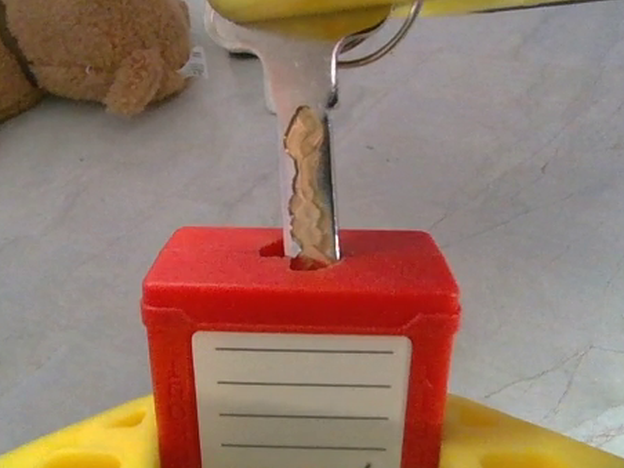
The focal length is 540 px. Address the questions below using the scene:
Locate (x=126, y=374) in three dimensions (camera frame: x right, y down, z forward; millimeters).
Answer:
(-89, 67, 257)

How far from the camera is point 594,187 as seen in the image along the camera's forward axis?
31.2cm

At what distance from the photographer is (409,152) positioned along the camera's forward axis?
35.1 cm

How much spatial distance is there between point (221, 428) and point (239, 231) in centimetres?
2.7

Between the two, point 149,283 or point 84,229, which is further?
point 84,229

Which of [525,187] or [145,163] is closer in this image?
[525,187]

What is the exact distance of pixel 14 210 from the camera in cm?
35.3

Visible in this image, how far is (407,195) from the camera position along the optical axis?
1.058 ft

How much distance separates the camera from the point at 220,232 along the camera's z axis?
79mm

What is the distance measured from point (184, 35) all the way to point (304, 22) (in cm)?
36.4

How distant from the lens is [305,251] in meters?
0.071

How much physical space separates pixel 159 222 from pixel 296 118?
0.274 metres

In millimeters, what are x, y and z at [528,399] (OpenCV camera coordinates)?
(90, 69, 229)

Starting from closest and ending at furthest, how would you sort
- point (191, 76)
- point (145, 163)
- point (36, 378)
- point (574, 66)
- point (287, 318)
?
1. point (287, 318)
2. point (36, 378)
3. point (145, 163)
4. point (574, 66)
5. point (191, 76)

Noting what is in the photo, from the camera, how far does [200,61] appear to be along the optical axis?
0.408 m

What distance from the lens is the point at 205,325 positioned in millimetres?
65

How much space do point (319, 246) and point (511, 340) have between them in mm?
204

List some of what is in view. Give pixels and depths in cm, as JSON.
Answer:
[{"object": "key", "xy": [309, 187], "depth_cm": 7.1}, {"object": "red padlock", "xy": [300, 387], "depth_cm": 6.7}]
